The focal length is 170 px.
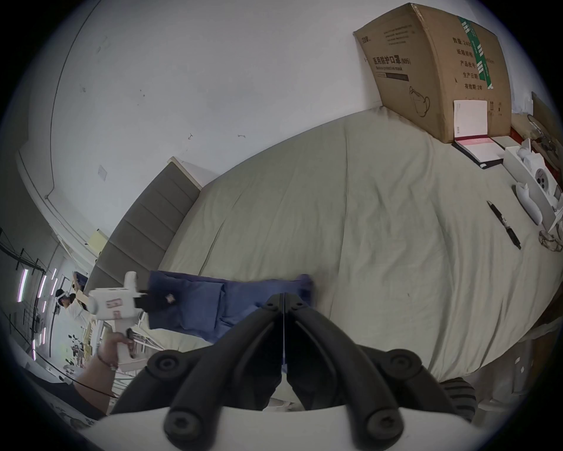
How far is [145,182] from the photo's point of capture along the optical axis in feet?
4.367

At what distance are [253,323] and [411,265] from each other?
302 millimetres

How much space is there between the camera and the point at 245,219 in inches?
23.66

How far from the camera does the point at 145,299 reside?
267mm

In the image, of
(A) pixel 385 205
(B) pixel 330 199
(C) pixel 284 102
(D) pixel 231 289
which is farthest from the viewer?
(C) pixel 284 102

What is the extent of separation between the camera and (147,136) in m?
0.959

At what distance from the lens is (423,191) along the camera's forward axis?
0.305 metres

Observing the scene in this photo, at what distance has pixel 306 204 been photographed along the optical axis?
0.485 meters

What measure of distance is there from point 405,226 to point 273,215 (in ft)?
1.226

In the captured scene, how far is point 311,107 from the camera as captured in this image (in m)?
0.839

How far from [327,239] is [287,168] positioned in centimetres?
44.0

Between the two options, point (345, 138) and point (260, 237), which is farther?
point (345, 138)

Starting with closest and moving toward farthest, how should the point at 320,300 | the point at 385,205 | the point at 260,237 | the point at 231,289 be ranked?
1. the point at 320,300
2. the point at 385,205
3. the point at 231,289
4. the point at 260,237

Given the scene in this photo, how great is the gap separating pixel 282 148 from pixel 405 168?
700 mm

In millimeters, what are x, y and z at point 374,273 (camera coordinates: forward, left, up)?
(271, -173, -89)

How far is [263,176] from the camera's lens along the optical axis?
766 mm

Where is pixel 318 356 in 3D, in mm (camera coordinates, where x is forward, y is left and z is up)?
(56, -16, -56)

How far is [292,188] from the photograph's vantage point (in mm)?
575

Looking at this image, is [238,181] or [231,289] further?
[238,181]

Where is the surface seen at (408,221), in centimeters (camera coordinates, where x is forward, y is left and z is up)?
(29.0, -27.0, 0.8)

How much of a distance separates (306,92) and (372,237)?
0.922 m

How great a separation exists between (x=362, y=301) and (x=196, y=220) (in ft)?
3.019

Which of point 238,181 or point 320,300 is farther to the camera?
point 238,181
